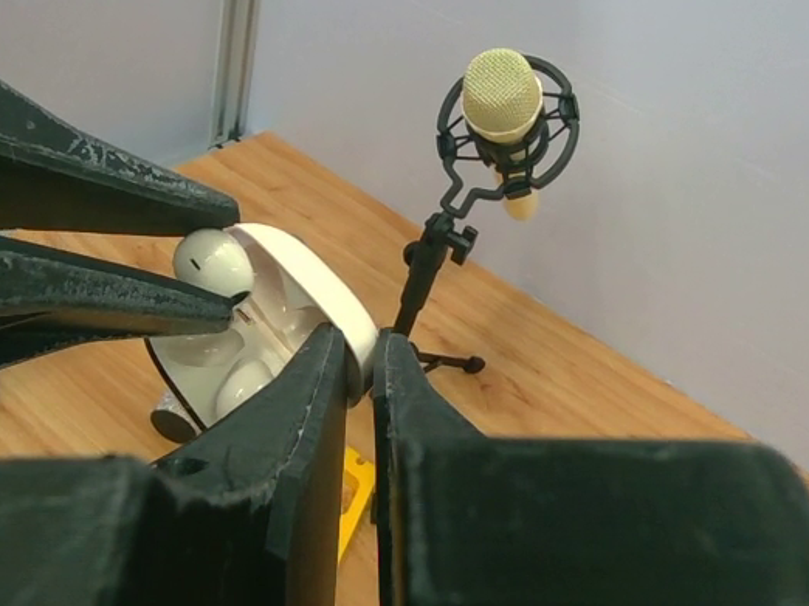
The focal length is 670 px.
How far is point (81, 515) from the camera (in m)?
0.03
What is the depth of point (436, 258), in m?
0.46
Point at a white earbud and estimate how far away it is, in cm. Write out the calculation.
Location: (209, 262)
Opposite edges: (178, 246), (254, 276)
Apparent size = sqrt((254 - 178)^2 + (276 - 246)^2) = 82 px
Actual size: about 1.6 cm
Depth = focal length * actual size / apparent size = 670 * 1.6 / 82 = 13.1 cm
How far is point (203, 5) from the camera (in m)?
0.74
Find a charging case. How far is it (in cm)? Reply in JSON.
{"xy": [214, 366], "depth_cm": 14.4}
